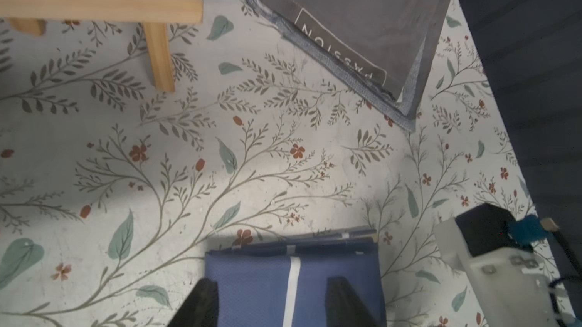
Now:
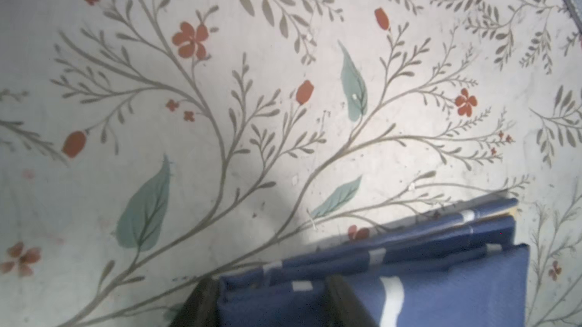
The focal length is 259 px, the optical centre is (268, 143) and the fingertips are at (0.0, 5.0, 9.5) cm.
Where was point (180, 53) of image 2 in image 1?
[133, 159]
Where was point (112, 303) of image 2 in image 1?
[108, 289]
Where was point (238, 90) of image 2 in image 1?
[164, 171]
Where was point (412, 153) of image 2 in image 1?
[269, 184]
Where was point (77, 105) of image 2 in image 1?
[86, 193]
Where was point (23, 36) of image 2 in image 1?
[61, 167]
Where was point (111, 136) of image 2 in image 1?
[102, 204]
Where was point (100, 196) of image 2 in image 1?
[99, 234]
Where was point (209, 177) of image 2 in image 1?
[153, 216]
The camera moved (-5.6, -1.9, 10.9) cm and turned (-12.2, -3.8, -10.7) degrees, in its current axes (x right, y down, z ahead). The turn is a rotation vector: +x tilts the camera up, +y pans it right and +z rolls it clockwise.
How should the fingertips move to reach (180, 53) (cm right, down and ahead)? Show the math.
Match in image 1: (133, 159)
Lens distortion: small, but non-square pixels can throw off triangulation
Estimated depth ≈ 9.3 cm
Right of the camera ≈ -3.2 cm
Down from the camera ≈ -3.0 cm
Offset = (right, down, depth) − fingertips = (-3.2, -3.0, 9.3) − (0.0, 5.0, 9.5) = (-3.2, -8.0, -0.2) cm
Between the fingers? no
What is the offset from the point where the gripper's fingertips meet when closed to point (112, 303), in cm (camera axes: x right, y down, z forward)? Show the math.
Match in image 1: (108, 289)
Lens distortion: small
Without the rotation = (108, 289) rotated by (12.2, 3.8, 10.7) degrees = (125, 193)
Shift in y = 193 − 303 = -110 px
Pixels from centre = 193 − 143 = 50 px
Depth = (focal length × move down − pixels from centre × move ahead) / shift = (259 × (-1.9) − 50 × 10.9) / (-110) = (-492.1 − 545) / (-110) = -1037.1 / (-110) = 9.4 cm
Right of the camera ≈ -5.7 cm
Down from the camera ≈ 5.5 cm
Offset = (right, down, depth) − fingertips = (-5.7, 5.5, 9.4) − (0.0, 5.0, 9.5) = (-5.7, 0.5, -0.1) cm
Between the fingers? no
